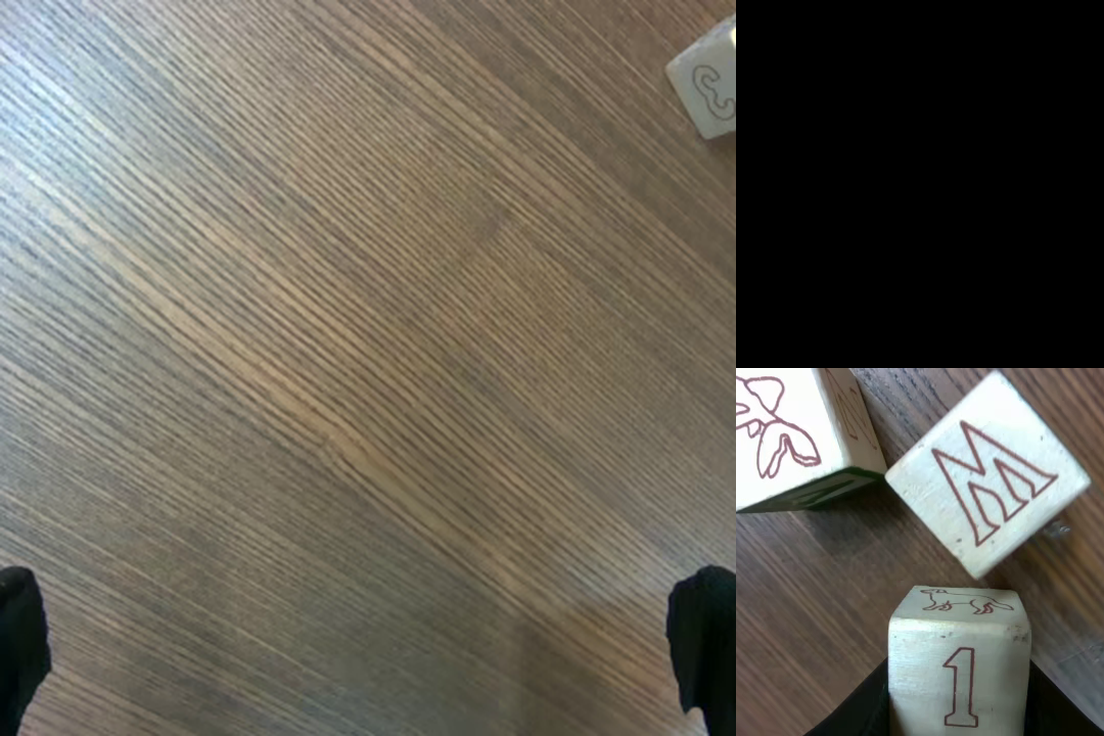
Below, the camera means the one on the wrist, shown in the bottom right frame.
Side offset from my fingertips to the fish cube seen at (768, 434), in centimeters? A rough figure will do. Answer in JSON. Use signs: + is left. Answer: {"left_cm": 4}
In the tool frame, what's the up/down move from the current aim to the fish cube seen at (768, 434), in centimeters? A rough figure will do. Answer in JSON. Use signs: + is down. Answer: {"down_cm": -6}
